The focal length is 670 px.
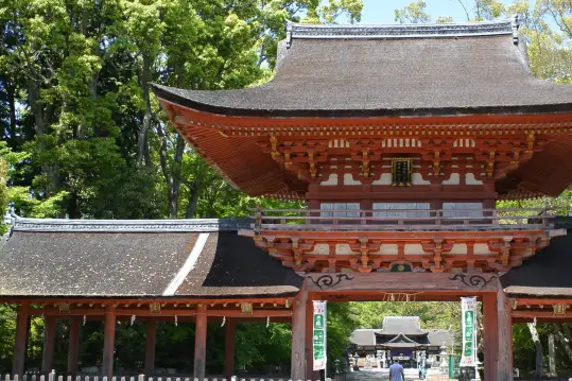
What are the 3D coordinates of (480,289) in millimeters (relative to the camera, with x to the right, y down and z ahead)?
(4529, 2297, 15241)

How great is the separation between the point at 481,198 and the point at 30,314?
452 inches

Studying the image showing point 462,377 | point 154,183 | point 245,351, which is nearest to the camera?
point 462,377

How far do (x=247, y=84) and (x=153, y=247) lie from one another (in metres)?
12.3

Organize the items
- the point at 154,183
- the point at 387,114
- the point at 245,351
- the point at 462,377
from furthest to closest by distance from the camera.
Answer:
1. the point at 154,183
2. the point at 245,351
3. the point at 462,377
4. the point at 387,114

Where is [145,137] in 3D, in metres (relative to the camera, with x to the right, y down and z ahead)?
(-6.21, -2.34, 31.02)

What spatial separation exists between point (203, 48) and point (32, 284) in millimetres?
15291

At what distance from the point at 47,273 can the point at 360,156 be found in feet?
26.4

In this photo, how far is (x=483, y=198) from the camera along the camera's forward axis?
15.8 metres

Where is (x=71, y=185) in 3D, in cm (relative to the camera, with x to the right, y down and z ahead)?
(-913, -19, 2986)

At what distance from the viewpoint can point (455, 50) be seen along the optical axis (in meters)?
19.4

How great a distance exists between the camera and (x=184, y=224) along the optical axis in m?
18.5

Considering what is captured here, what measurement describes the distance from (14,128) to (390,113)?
23.6m

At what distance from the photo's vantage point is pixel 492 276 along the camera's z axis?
15278 mm

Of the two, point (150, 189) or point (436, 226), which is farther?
point (150, 189)

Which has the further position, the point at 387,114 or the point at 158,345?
the point at 158,345

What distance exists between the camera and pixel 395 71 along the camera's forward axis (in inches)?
717

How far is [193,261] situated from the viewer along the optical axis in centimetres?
1692

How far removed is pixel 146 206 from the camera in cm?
2784

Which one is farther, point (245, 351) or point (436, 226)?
point (245, 351)

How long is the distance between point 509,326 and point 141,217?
16840mm

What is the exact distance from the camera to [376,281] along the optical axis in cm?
1555

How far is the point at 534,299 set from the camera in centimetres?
1430
